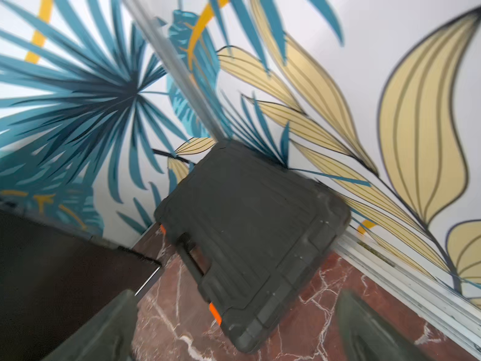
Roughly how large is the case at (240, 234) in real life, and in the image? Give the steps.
True size ≈ 27.3 cm
Edge pixels: (198, 290), (291, 170)
Size in the image = √((291 − 198)² + (290 − 170)²) = 152 px
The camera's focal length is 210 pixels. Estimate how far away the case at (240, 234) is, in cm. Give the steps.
Depth = focal length × true size ÷ size in the image = 210 × 27.3 ÷ 152 = 37.7 cm
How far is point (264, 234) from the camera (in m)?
0.369
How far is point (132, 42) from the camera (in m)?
0.439
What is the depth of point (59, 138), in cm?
43.5
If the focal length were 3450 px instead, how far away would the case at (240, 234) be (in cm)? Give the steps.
Depth = focal length × true size ÷ size in the image = 3450 × 27.3 ÷ 152 = 619.6 cm
